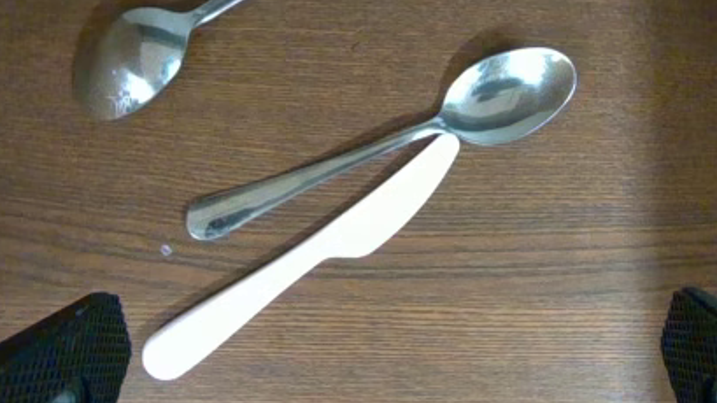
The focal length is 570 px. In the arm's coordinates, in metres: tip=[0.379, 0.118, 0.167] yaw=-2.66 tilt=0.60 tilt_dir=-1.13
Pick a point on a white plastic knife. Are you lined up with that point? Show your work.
White plastic knife: pixel (353, 235)
Spot straight below the gripper: (385, 243)
Gap right in the image: about -0.015 m
Gap up in the image: about 0.003 m
Image right, in the arm's axes = (cos(yaw), sin(yaw)) = (cos(-2.66), sin(-2.66)) = (-0.886, -0.463)
Image up, in the arm's axes = (-sin(yaw), cos(yaw)) = (0.463, -0.886)
Move = gap right * image right + gap up * image up = -0.015 * (-0.886, -0.463) + 0.003 * (0.463, -0.886) = (0.015, 0.004) m
Target = tip + move = (0.379, 0.118) + (0.015, 0.004) = (0.394, 0.122) m
Distance to move = sqrt(0.015^2 + 0.004^2) = 0.016 m
Lined up (within 0.02 m)? 0.016 < 0.02, so yes
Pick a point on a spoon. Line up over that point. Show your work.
Spoon: pixel (509, 93)
Spot straight below the gripper: (385, 243)
Gap right in the image: about 0.059 m
Gap up in the image: about 0.073 m
Image right, in the arm's axes = (cos(yaw), sin(yaw)) = (cos(-2.66), sin(-2.66)) = (-0.886, -0.463)
Image up, in the arm's axes = (-sin(yaw), cos(yaw)) = (0.463, -0.886)
Move = gap right * image right + gap up * image up = 0.059 * (-0.886, -0.463) + 0.073 * (0.463, -0.886) = (-0.018, -0.092) m
Target = tip + move = (0.379, 0.118) + (-0.018, -0.092) = (0.361, 0.026) m
Distance to move = sqrt((-0.018)^2 + (-0.092)^2) = 0.094 m
Lined up before the move (within 0.02 m)? 0.094 >= 0.02, so no
